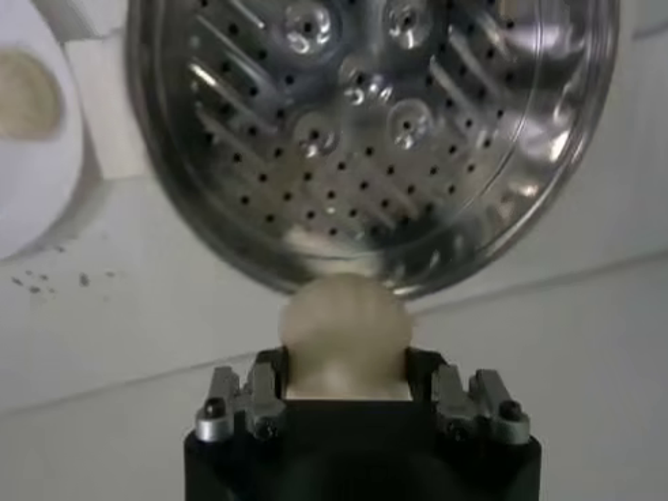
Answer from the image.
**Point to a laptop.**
not in view

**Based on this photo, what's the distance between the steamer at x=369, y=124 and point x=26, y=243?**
37.2 cm

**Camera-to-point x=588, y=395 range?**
44.8 cm

